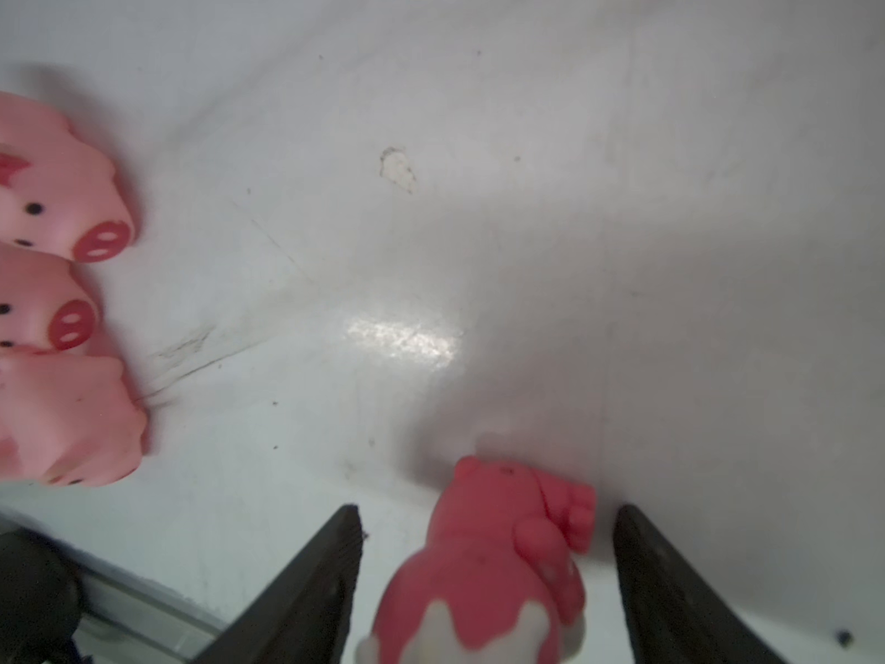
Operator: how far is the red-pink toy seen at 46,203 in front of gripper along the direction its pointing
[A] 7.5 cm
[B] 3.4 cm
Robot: [B] 3.4 cm
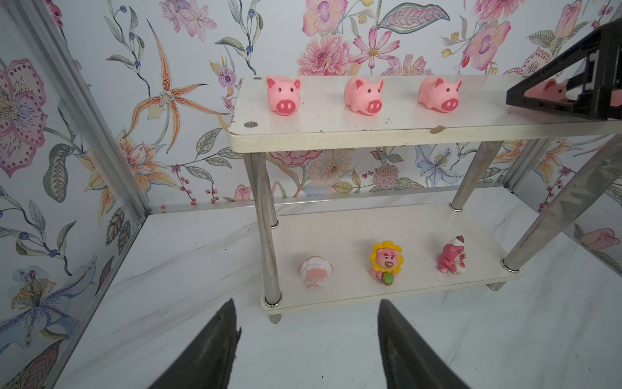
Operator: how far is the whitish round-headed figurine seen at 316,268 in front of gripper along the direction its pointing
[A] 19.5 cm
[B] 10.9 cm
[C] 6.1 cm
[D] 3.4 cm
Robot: [A] 19.5 cm
